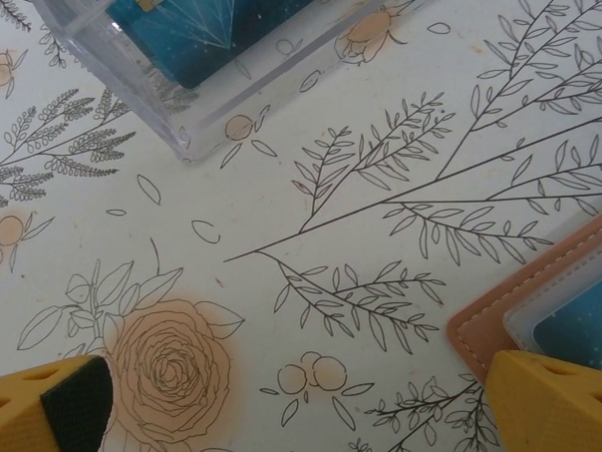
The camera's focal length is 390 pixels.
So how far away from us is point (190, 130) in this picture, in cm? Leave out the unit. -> 12.0
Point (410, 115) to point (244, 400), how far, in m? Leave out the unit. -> 0.094
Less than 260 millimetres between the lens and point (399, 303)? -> Yes.
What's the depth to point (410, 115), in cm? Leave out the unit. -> 11.2
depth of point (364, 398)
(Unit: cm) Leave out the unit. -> 10.4
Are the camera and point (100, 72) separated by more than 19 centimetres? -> No.
